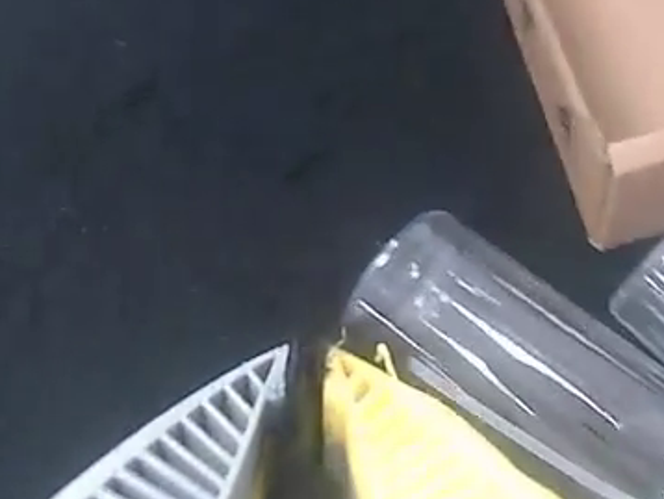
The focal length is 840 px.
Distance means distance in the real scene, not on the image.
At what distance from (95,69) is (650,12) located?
0.19 m

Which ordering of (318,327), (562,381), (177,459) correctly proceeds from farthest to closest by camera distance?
(318,327)
(562,381)
(177,459)

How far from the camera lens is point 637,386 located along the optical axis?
0.17 metres

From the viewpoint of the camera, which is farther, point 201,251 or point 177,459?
point 201,251

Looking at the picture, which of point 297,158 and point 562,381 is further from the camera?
point 297,158

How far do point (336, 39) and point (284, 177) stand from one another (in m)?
0.05

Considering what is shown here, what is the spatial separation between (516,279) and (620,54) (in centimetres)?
10.3

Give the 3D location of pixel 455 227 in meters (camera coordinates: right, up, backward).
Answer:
(0.029, 0.005, -0.194)

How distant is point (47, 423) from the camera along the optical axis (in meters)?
0.26

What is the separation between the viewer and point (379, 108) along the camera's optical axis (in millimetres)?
267

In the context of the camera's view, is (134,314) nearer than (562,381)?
No

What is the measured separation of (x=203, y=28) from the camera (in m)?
0.30

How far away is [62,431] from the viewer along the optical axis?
255 mm

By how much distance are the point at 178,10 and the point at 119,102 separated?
0.132 feet

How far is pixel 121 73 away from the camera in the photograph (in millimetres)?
298

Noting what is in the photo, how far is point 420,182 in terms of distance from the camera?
25.4cm

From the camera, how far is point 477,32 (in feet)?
0.88

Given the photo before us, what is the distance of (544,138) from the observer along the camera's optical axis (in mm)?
248

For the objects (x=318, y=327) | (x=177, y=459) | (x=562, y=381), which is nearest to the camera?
(x=177, y=459)

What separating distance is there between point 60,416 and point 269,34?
0.460 feet

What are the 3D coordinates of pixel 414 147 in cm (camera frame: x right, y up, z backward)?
(2.6, 3.2, -25.9)

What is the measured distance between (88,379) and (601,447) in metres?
0.16

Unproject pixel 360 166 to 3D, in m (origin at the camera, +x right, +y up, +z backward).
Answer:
(0.009, 0.026, -0.262)
